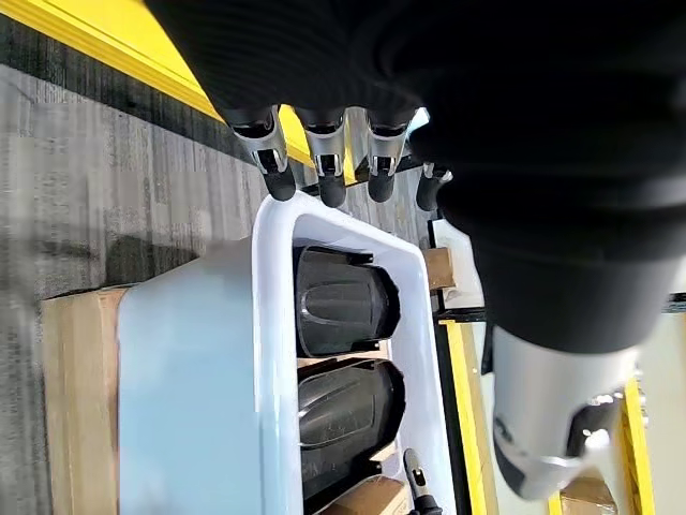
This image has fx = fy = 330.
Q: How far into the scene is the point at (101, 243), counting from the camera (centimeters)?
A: The z-distance from the camera to the point at (101, 243) is 54.3 centimeters.
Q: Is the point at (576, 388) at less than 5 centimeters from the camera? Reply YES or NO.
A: NO
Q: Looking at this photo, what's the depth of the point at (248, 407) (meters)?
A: From the viewpoint of this photo, the point at (248, 407) is 0.240 meters away.
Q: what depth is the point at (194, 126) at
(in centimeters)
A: Seen from the camera, the point at (194, 126) lies at a depth of 73.5 centimeters.
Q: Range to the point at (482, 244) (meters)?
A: The camera is separated from the point at (482, 244) by 0.066 meters.
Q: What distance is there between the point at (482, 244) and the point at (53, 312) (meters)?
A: The point at (53, 312) lies at a distance from the point at (482, 244) of about 0.565 meters.
